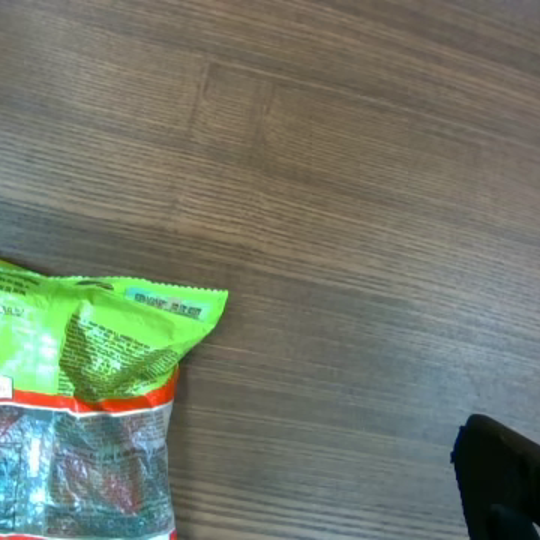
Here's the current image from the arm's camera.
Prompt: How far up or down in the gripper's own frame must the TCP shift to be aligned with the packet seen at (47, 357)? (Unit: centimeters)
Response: down: 5.4 centimeters

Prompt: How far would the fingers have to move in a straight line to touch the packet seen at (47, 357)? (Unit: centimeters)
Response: 13.6 centimeters

